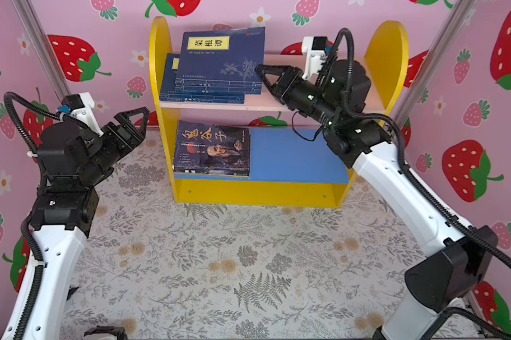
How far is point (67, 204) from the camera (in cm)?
49.9
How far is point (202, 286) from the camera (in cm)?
87.3
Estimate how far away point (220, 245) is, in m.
0.94
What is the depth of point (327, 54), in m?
0.64
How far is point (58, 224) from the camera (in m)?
0.48
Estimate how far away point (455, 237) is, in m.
0.46
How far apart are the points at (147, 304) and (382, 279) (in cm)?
62.3
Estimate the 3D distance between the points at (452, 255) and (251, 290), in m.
0.53
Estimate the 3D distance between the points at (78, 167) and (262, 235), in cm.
59.6
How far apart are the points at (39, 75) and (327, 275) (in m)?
1.05
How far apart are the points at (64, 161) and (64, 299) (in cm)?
19.3
